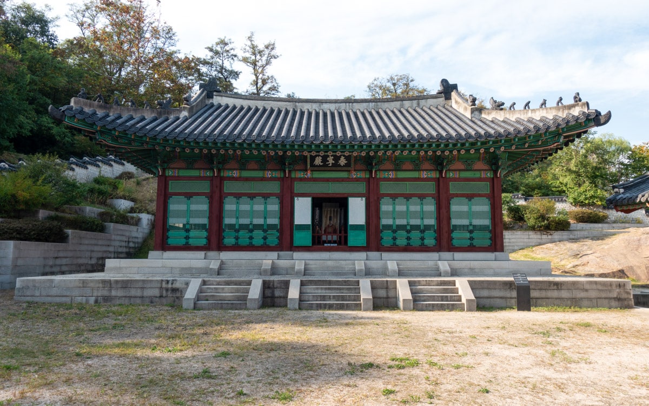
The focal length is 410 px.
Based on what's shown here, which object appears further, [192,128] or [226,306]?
[192,128]

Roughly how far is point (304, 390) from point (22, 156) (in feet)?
86.8

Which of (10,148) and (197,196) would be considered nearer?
(197,196)

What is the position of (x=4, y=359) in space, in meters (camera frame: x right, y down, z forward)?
(-4.41, 2.15, 5.58)

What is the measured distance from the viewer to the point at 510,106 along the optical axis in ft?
47.9

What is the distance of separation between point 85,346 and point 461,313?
25.3ft

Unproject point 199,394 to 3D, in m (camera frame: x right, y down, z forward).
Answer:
(-1.33, 2.04, 4.32)

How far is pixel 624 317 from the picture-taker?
9219mm

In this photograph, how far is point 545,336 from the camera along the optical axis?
7.12 meters

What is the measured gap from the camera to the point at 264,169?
14.1 metres

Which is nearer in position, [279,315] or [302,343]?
[302,343]

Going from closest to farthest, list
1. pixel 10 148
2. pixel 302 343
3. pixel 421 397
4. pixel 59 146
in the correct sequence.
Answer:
pixel 421 397
pixel 302 343
pixel 10 148
pixel 59 146

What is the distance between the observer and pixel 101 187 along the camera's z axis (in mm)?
21734

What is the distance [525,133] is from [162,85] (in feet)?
93.5

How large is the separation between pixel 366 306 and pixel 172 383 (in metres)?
5.91

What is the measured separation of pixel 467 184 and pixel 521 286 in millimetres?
4849

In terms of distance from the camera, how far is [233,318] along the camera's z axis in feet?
28.2

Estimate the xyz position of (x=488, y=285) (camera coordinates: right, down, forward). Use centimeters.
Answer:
(430, 217, 1065)

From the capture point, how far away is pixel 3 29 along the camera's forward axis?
31.8 m

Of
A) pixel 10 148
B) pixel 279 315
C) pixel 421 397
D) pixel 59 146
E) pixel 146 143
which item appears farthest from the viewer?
pixel 59 146

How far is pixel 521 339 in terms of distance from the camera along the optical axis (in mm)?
6902

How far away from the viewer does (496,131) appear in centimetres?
1271

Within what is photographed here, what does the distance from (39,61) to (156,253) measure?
2642 centimetres
